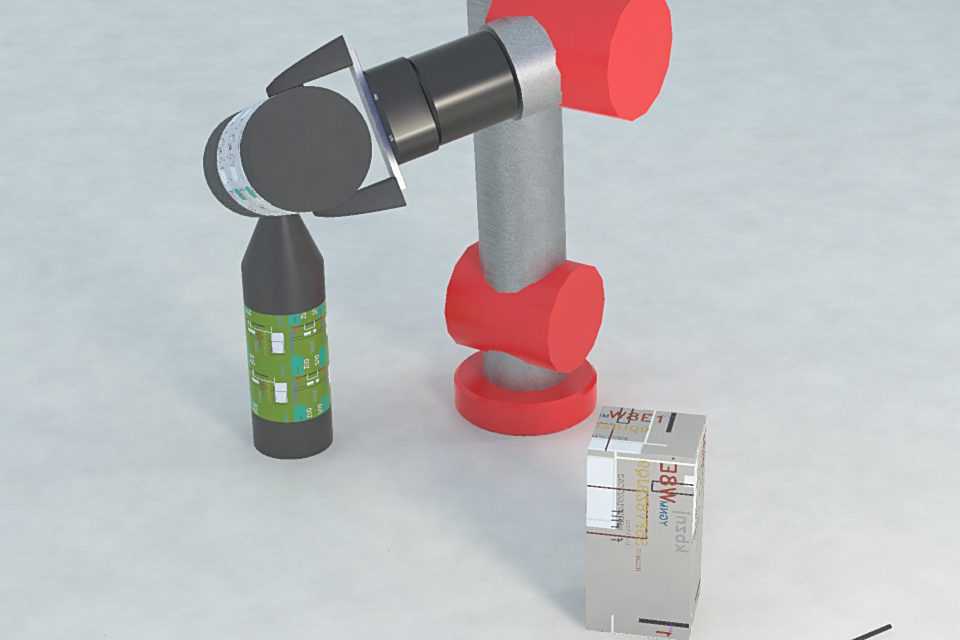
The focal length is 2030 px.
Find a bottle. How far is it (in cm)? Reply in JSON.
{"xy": [287, 339], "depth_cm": 185.5}
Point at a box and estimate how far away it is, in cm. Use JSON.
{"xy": [644, 522], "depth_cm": 159.3}
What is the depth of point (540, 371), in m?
1.94
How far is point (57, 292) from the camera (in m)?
2.26
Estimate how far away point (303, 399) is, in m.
1.89
